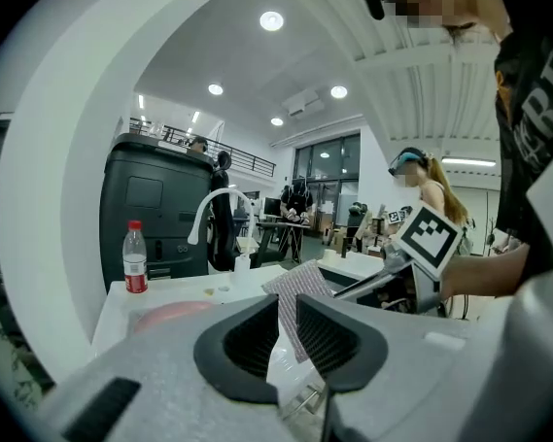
Tell me how far into the scene the spot at pixel (x=226, y=104) sits, measured from the camera.
The distance between the lens and the spot at pixel (x=226, y=104) is 15.2 feet.
Let me know the depth of the spot at pixel (x=258, y=168).
The z-distance from the camera to the spot at pixel (x=258, y=168) is 22.5 feet.
What distance separates the spot at pixel (x=303, y=119) from the camera?
The range from the camera to the spot at pixel (x=303, y=119) is 17.5 feet.
For this image, determine the depth of the spot at pixel (x=290, y=197).
From the viewpoint of this photo, the spot at pixel (x=290, y=197) is 7.8 feet away.
